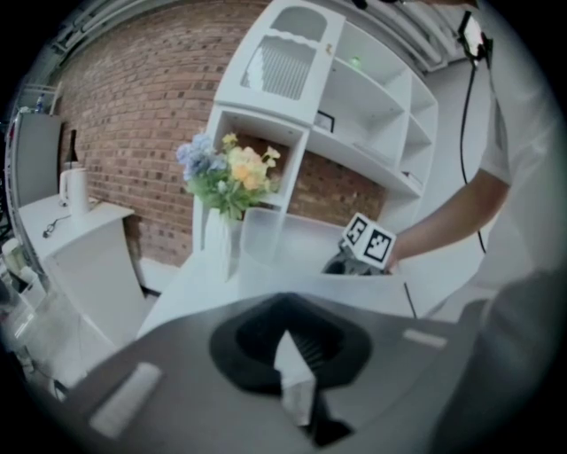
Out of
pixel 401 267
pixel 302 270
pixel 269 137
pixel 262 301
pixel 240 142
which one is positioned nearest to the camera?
pixel 262 301

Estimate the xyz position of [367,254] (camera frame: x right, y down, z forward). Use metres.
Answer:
(0.140, 0.046, 0.205)

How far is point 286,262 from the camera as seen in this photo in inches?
17.09

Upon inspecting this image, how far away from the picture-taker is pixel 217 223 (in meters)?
0.314

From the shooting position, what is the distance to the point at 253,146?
0.608 m

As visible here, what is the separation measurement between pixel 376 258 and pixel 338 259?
0.310 feet

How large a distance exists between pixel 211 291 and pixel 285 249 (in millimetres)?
249

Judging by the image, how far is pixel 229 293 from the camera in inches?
13.17

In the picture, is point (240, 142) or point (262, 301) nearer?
point (262, 301)

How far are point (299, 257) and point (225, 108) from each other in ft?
1.702

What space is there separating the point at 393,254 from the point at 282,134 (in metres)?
0.504

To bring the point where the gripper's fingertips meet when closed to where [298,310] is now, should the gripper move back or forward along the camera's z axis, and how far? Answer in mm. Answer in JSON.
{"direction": "back", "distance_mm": 22}

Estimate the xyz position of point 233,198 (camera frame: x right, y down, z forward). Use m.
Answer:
(-0.117, -0.067, 0.290)

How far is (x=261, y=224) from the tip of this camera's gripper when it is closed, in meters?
0.271

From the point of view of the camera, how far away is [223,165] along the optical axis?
281 millimetres

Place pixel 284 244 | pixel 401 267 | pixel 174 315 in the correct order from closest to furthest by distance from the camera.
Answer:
pixel 174 315 → pixel 284 244 → pixel 401 267

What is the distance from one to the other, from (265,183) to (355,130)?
656 millimetres

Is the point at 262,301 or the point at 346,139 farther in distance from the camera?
the point at 346,139

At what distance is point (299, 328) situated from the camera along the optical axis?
0.283 feet

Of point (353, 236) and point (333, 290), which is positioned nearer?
point (333, 290)

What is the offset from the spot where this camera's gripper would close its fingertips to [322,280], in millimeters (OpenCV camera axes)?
(37, 9, 38)

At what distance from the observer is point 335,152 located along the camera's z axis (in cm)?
50.2

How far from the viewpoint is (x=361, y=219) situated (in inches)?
9.24

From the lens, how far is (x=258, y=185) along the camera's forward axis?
29.3cm

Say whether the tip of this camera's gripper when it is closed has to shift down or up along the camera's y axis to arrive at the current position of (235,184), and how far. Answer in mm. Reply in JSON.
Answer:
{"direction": "up", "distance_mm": 149}

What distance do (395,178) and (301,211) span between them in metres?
0.512

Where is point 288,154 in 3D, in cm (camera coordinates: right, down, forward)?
(1.8, -38.0, 64.7)
